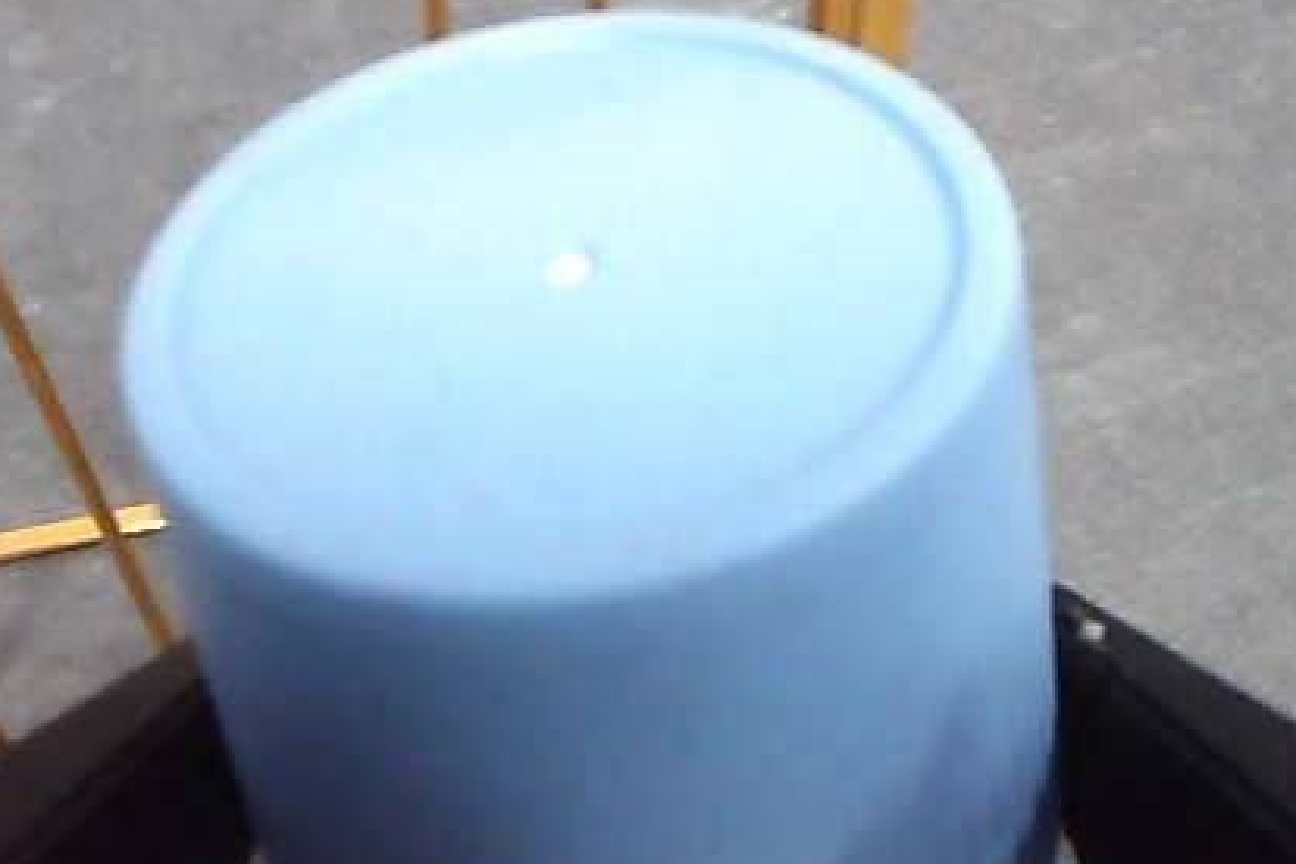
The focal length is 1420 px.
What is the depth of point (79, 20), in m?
0.403
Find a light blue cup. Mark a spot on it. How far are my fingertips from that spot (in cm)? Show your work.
Where the fingertips would meet: at (657, 642), depth: about 13.3 cm
Light blue cup: at (577, 370), depth: about 8.3 cm
Ahead = object depth - fingertip depth = 8.3 - 13.3 = -5.0 cm
Right of the fingertips: about -0.5 cm
Down from the fingertips: about -2.6 cm
Total distance = sqrt(ahead^2 + right^2 + down^2) = sqrt((-5.0)^2 + (-0.5)^2 + (-2.6)^2) = 5.7 cm
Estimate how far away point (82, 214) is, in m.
0.342
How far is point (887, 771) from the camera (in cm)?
8.7
